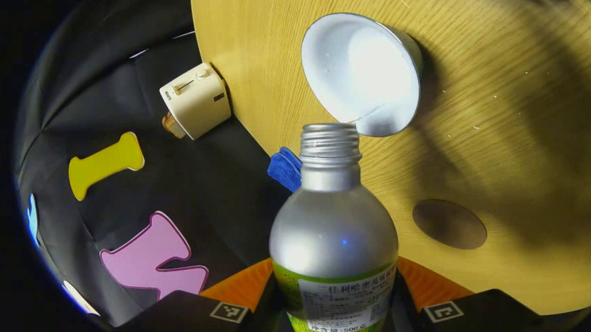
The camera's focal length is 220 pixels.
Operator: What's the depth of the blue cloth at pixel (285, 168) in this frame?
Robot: approx. 0.502 m
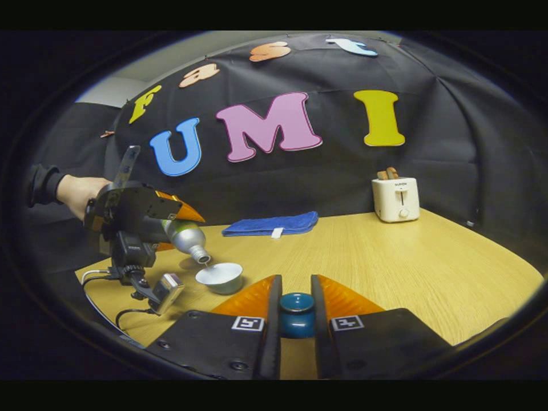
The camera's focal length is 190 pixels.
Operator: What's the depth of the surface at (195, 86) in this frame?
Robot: approx. 0.669 m
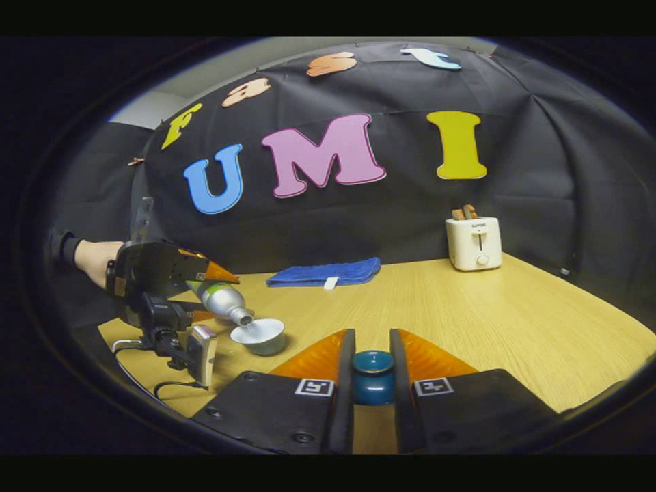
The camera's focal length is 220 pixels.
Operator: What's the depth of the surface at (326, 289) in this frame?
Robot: approx. 0.591 m
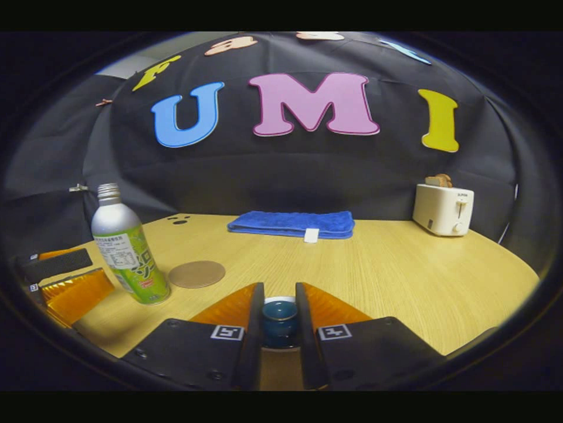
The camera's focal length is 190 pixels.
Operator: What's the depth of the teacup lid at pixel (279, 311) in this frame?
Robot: approx. 0.101 m
